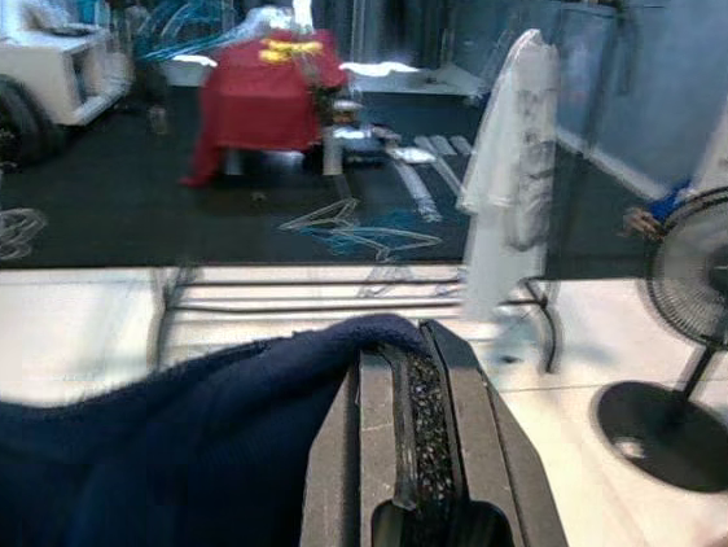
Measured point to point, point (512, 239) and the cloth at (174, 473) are one hundred thirteen centimetres apart.
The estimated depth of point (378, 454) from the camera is seven centimetres.
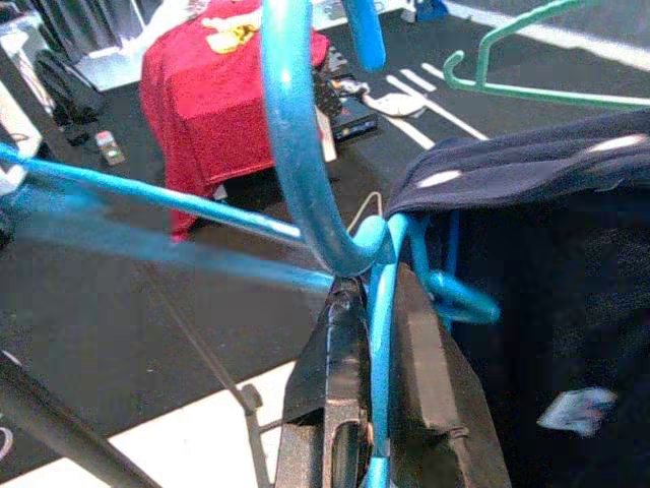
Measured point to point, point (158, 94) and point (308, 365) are one hundred forty-two centimetres apart.
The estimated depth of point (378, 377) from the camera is seven centimetres.
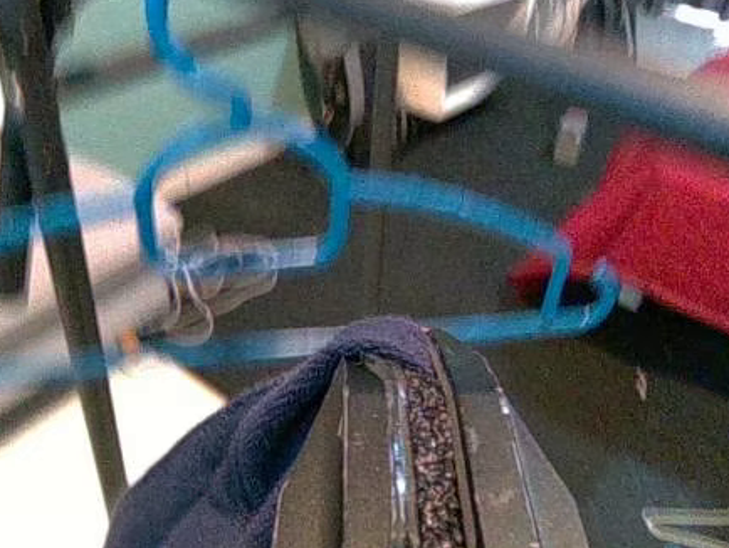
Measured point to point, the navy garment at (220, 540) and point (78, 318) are twenty-nine centimetres apart.
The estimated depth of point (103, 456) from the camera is forty-three centimetres.
